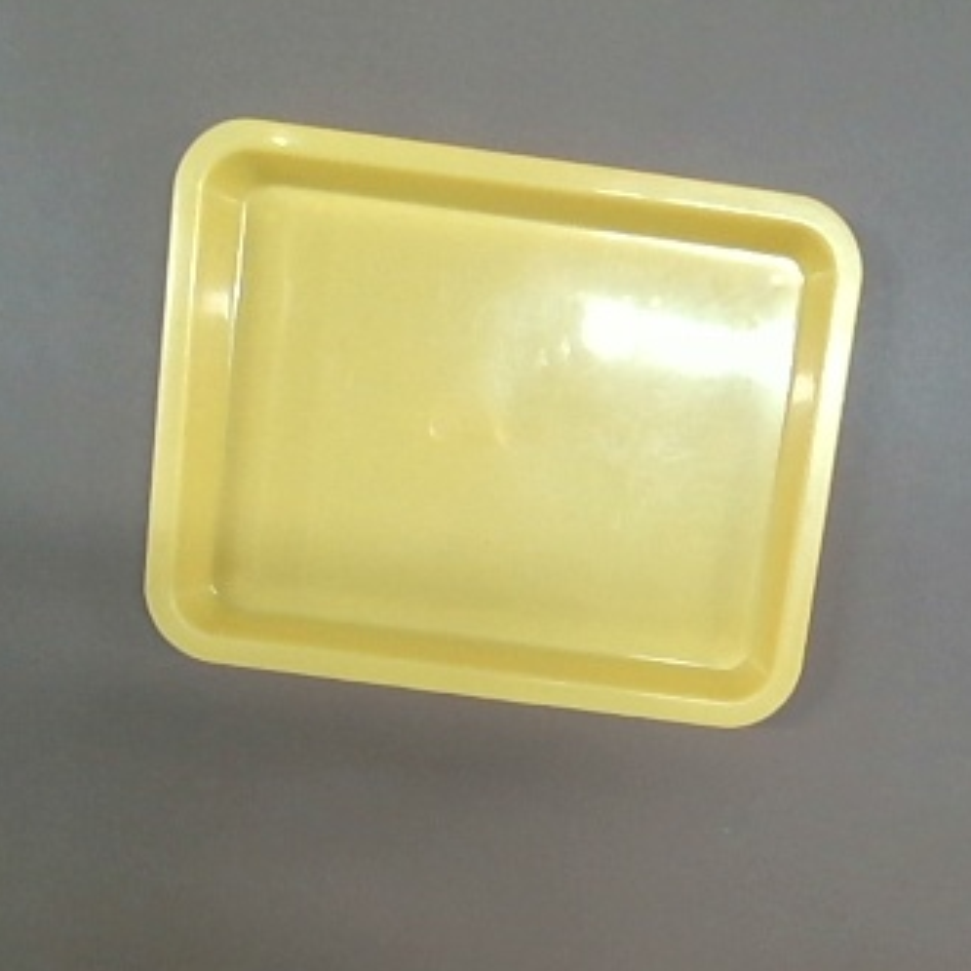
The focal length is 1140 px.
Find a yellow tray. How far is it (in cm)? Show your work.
Pixel: (501, 410)
Opposite edges: (161, 381), (828, 470)
Size in pixels = √((828 − 161)² + (470 − 381)²) = 673 px
Real size ≈ 32.9 cm
Distance from the camera = focal length × real size / size in pixels = 1140 × 32.9 / 673 = 55.7 cm
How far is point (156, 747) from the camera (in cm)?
60.4
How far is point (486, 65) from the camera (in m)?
0.55
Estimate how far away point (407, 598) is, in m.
0.59
